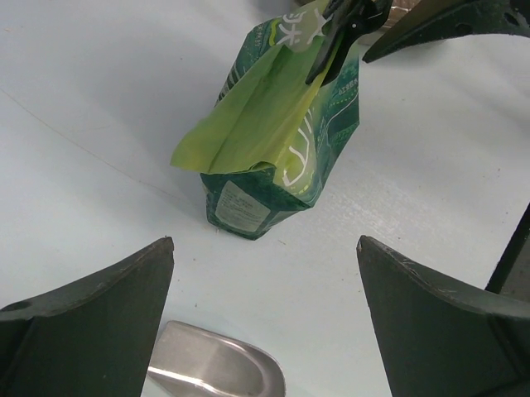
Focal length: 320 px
Which side of the black clip at x=356, y=18, left or right from the camera's view, can a gripper come in from sideways with no risk of bumping the silver metal scoop at x=195, y=361?
Right.
If a tracker's offset is estimated x minus true x (rightward positive), and it put the estimate on the silver metal scoop at x=195, y=361 when the truth was the black clip at x=356, y=18, is the offset positive or negative?
Negative.
Assuming the black clip at x=356, y=18 and the silver metal scoop at x=195, y=361 were identical in real size, which would cover fewer pixels, the black clip at x=356, y=18 or the silver metal scoop at x=195, y=361?
The silver metal scoop.
With a depth crop keeping only points closer than some threshold, which of the silver metal scoop at x=195, y=361 or the black clip at x=356, y=18 could be kept while the other is removed?
The black clip.
